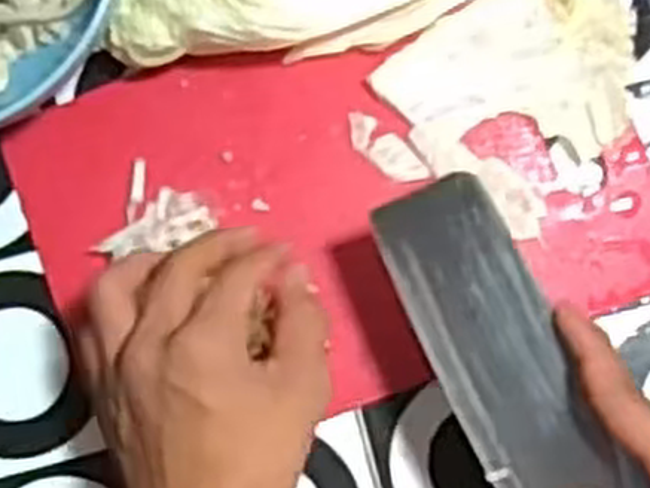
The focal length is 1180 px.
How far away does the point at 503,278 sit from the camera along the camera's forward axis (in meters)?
0.448

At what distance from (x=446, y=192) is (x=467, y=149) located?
82 millimetres

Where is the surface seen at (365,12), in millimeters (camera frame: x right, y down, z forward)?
(18, -102, 519)

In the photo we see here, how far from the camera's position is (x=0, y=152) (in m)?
0.558

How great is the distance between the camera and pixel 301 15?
50.7 cm

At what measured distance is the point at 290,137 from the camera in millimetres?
542

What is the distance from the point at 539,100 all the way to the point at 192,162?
0.527 feet

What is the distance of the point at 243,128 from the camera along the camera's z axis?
0.544 meters

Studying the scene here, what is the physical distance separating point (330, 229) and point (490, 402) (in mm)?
121

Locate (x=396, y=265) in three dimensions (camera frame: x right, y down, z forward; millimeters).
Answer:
(28, 8, 469)

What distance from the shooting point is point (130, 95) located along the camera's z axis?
0.550 m

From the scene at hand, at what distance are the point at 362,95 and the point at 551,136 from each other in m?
0.087

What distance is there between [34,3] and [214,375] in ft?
0.690

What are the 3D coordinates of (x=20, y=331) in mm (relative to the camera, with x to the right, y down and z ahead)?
(-142, 41, 550)

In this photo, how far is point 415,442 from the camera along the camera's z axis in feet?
1.769

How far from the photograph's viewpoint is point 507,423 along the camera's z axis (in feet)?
1.491

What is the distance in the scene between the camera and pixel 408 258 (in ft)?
1.535

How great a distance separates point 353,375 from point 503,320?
0.103 m
